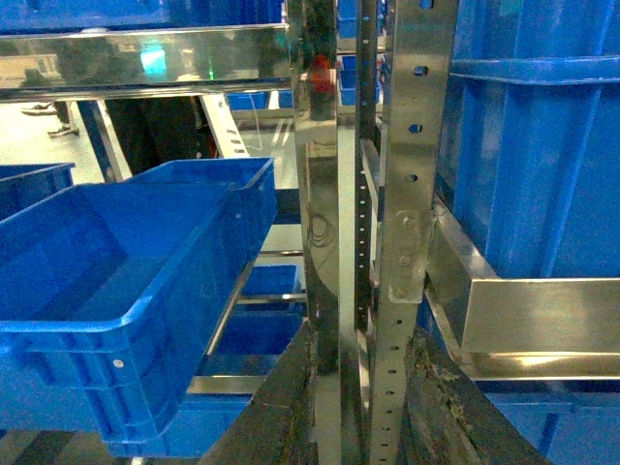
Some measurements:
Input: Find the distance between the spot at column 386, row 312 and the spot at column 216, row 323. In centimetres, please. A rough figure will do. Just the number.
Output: 28
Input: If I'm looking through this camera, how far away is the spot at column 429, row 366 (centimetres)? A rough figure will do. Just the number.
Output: 8
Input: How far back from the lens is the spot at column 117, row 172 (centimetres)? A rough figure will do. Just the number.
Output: 116
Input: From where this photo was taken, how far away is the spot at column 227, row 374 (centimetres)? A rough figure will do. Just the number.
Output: 53
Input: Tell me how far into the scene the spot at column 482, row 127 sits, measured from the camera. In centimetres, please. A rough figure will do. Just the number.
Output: 34
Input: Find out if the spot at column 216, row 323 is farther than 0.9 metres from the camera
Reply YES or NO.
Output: NO
